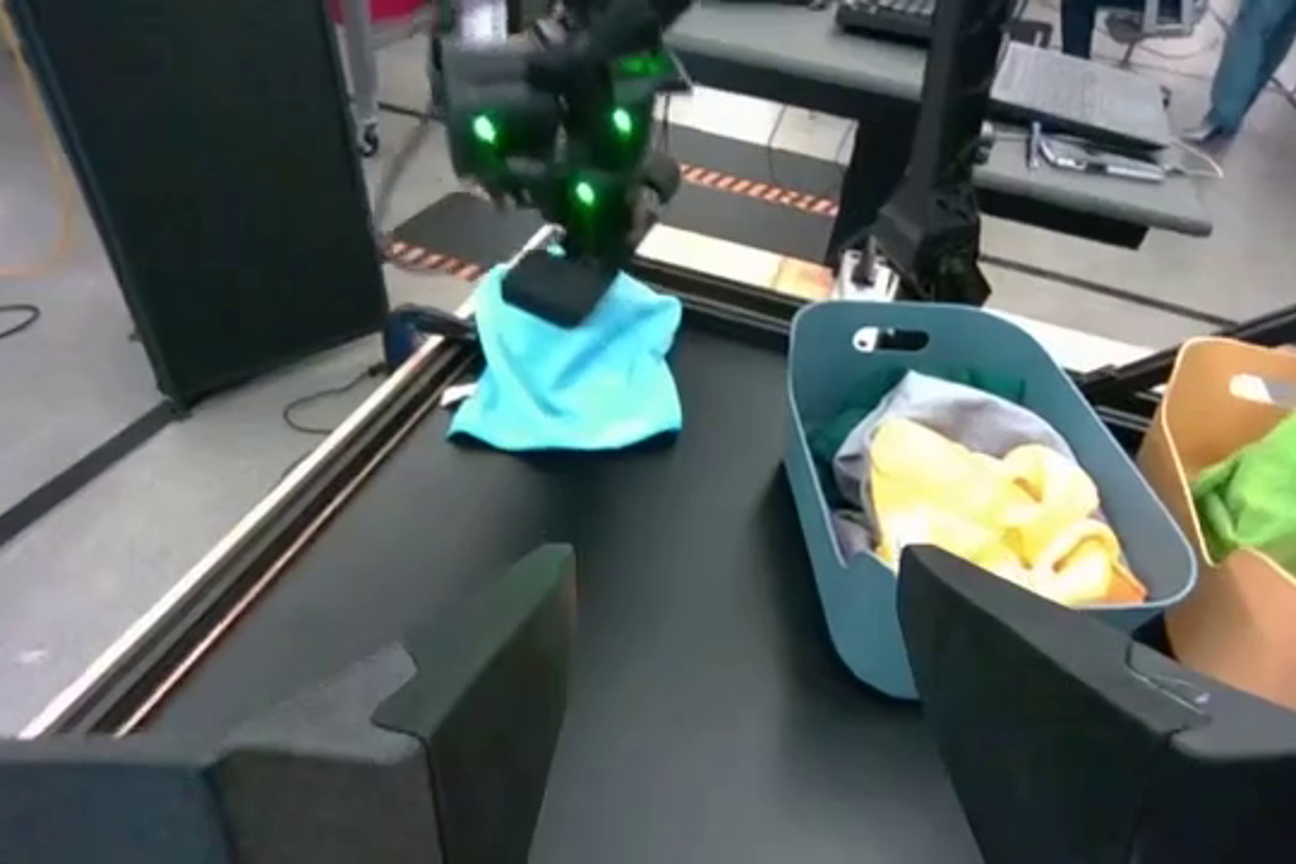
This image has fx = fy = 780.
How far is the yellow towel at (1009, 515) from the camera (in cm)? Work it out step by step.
Actual span ≈ 14.2 cm
Edge pixels: (869, 484), (1115, 539)
Span in pixels = √((1115 - 869)² + (539 - 484)²) = 252 px
Depth = focal length · actual span / span in pixels = 780 · 14.2 / 252 = 44.0 cm
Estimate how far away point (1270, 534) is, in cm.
55.8
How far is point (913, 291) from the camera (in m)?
0.647
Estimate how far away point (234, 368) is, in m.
1.824
